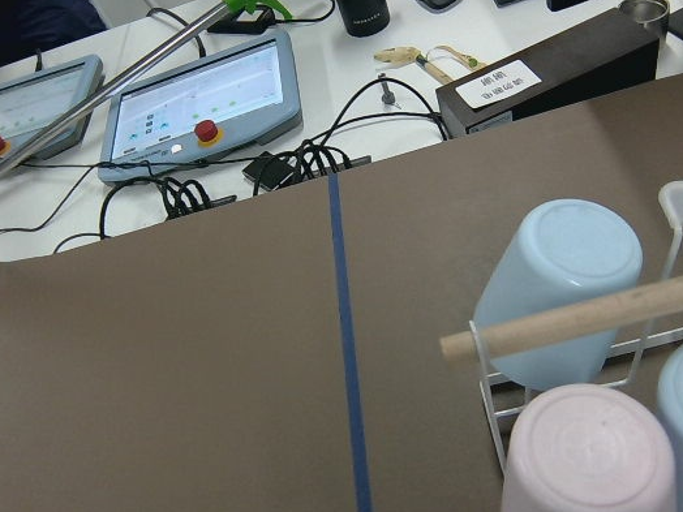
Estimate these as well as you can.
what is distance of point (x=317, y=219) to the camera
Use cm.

roughly 56.0 cm

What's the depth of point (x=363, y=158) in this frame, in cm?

roughly 71.9 cm

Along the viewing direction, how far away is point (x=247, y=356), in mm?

roughly 491 mm

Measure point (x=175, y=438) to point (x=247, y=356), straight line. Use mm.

roughly 81 mm

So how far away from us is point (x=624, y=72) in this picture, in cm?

roughly 63.6 cm

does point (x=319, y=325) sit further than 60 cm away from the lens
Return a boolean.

false

